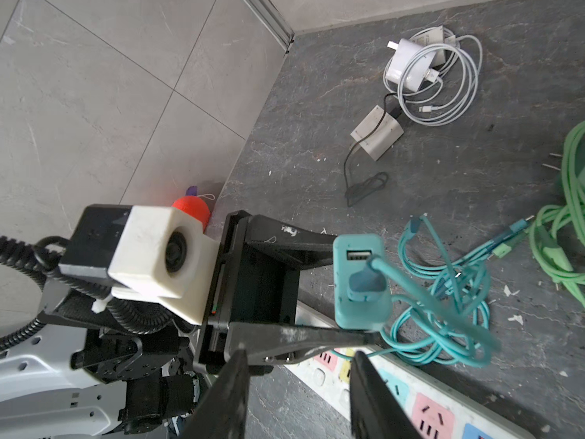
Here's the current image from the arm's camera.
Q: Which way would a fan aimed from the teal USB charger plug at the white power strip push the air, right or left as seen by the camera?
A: right
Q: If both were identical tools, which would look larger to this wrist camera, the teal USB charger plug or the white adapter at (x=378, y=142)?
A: the teal USB charger plug
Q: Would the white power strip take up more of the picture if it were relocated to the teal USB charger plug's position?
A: yes
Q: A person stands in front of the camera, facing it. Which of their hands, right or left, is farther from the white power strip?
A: right
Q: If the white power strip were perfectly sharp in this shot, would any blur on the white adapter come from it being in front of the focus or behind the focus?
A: behind the focus
